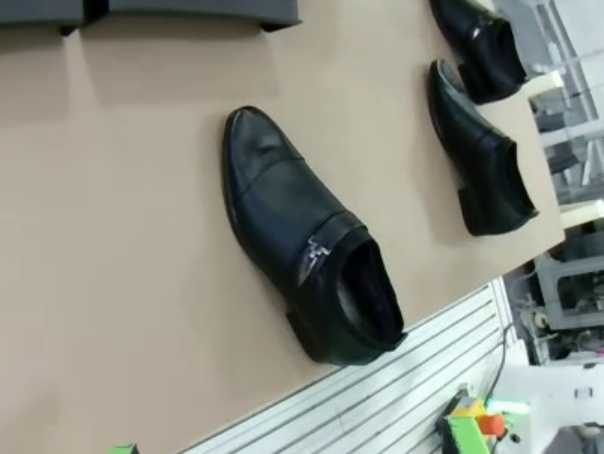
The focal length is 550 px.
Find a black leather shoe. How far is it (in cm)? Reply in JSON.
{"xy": [308, 244], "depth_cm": 48.6}
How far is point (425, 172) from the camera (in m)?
0.725
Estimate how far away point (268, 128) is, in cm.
52.2
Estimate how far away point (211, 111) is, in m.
0.518
